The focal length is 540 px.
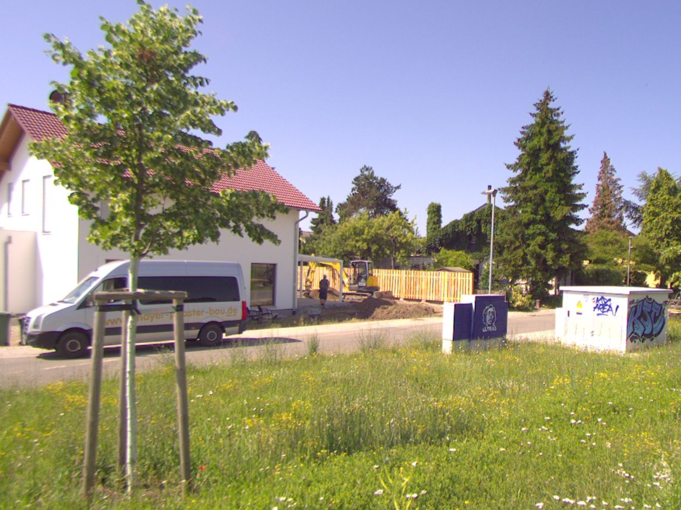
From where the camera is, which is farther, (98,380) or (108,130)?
(98,380)

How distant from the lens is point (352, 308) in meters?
29.2

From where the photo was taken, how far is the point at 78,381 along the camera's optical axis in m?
10.6

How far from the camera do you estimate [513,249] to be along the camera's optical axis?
116 feet

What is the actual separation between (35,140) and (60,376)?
863cm

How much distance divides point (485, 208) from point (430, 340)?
26.3 m

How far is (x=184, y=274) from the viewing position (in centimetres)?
1660

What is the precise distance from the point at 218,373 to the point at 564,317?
1167 centimetres

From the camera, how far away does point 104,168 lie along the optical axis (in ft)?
15.5

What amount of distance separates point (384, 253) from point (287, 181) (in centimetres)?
1131

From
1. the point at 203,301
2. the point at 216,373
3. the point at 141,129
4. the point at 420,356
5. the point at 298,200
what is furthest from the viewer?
the point at 298,200

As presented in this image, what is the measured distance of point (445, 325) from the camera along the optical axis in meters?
14.6

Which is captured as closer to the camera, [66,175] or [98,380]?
[66,175]

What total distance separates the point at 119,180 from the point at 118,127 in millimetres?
564

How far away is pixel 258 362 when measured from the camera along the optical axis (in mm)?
12543

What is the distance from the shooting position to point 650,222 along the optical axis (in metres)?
45.0

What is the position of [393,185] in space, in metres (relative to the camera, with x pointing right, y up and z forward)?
(6.60, 8.16, 65.79)

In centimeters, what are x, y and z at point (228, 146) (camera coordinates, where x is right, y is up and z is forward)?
(-104, 98, 526)

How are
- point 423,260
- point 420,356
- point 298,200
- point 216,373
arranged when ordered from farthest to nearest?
point 423,260
point 298,200
point 420,356
point 216,373

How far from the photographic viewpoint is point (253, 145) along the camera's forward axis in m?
5.37

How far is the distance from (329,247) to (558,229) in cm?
1606

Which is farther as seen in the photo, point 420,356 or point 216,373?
point 420,356

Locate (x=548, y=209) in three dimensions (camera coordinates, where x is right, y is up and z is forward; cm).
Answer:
(1297, 277, 3240)
